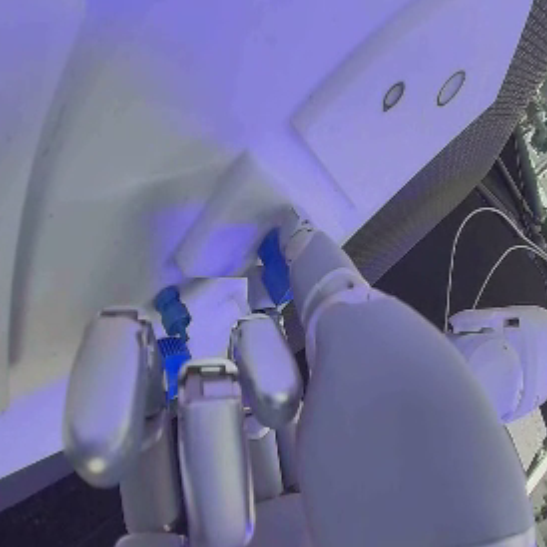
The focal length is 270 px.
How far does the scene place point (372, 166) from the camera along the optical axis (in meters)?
0.154

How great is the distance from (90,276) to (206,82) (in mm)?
64

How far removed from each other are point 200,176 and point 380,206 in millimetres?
182

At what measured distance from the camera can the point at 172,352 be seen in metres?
0.123

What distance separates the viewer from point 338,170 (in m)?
0.132

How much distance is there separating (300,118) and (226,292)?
4.07 inches

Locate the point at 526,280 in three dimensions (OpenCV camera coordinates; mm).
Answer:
(633, -14, 487)

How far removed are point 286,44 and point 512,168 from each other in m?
0.747

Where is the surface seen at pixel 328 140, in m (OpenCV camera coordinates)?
(0.022, -0.046, 0.109)

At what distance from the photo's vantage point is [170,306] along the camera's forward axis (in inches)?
5.01

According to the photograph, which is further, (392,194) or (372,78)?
(392,194)

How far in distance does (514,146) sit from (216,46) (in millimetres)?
708

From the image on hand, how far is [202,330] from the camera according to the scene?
0.631ft

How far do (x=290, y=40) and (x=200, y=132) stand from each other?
3.4cm

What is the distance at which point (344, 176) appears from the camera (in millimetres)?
140

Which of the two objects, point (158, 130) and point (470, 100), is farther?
point (470, 100)

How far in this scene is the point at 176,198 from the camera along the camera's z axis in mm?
92

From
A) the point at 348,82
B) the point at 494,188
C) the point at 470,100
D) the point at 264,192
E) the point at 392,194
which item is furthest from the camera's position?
the point at 494,188

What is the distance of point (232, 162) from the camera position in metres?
0.096

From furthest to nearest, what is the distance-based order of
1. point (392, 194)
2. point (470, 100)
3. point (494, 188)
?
1. point (494, 188)
2. point (392, 194)
3. point (470, 100)

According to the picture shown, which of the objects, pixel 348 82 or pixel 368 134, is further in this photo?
pixel 368 134

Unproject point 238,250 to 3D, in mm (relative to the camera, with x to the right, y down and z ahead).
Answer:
(-17, -9, 134)

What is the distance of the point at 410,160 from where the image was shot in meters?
0.181
